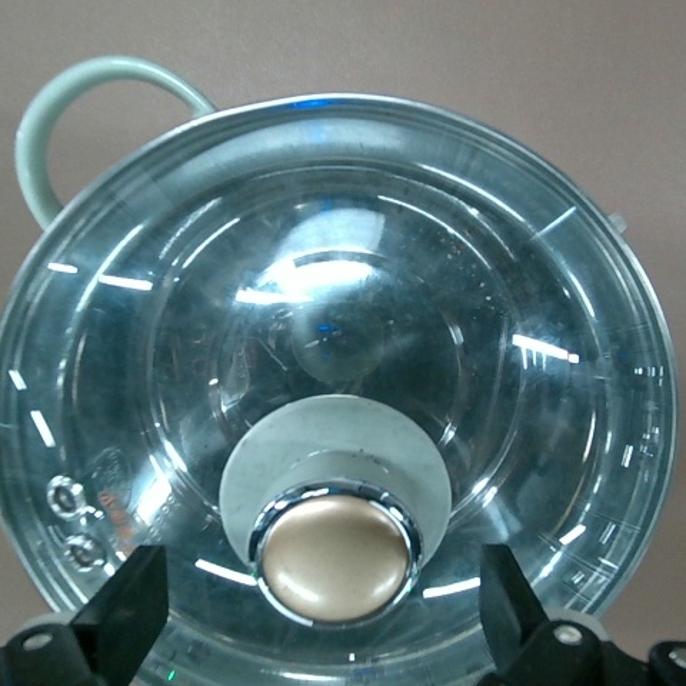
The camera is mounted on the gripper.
[INFO] three-part gripper move to the lid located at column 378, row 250: Right 2 centimetres / up 9 centimetres / forward 5 centimetres.
